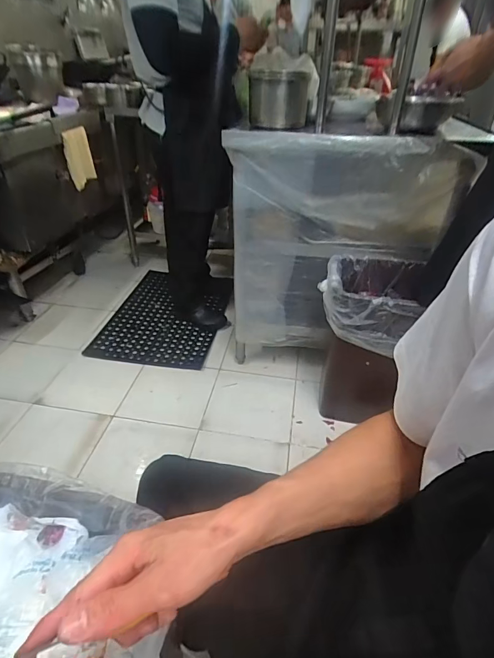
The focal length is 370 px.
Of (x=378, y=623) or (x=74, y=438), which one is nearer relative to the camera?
(x=378, y=623)

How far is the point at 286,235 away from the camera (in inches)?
45.41

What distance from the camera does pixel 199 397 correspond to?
4.387 feet

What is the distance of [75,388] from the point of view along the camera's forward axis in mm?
1433

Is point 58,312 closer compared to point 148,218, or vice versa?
point 58,312

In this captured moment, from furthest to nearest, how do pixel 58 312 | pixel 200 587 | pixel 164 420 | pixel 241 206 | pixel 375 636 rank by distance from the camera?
pixel 58 312 → pixel 164 420 → pixel 241 206 → pixel 375 636 → pixel 200 587

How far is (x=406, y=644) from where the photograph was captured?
12.30 inches

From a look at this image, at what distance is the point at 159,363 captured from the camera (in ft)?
4.867

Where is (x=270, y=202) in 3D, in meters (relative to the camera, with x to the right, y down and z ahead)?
(0.068, -0.374, 1.101)

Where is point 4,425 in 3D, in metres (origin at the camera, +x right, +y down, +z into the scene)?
(-0.828, 0.328, 1.268)

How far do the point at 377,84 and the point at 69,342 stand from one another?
6.862 ft

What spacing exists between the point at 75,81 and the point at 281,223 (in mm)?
1844

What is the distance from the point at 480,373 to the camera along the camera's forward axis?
10.31 inches

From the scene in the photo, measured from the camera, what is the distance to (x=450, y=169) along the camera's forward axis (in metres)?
0.937

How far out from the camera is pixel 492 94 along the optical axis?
1.044 m

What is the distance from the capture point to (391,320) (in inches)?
38.32

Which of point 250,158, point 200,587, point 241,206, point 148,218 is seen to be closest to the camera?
point 200,587

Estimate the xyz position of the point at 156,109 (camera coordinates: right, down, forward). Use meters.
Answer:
(-0.312, -0.759, 1.286)

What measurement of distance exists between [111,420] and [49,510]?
73.5cm

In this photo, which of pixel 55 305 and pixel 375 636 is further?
pixel 55 305

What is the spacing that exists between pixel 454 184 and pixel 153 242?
1676 millimetres

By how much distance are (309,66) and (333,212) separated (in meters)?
0.550

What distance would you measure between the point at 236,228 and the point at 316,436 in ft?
2.335
